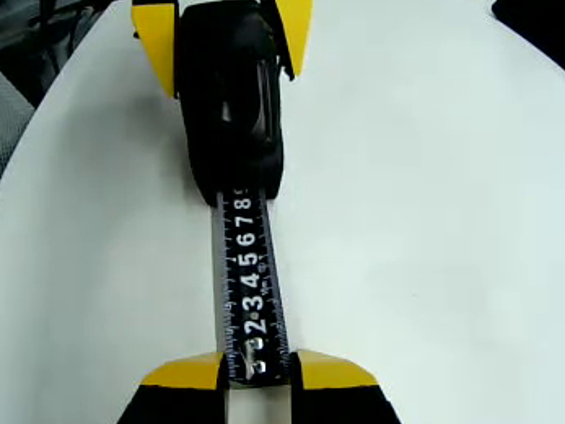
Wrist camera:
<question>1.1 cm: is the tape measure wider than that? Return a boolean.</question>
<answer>True</answer>
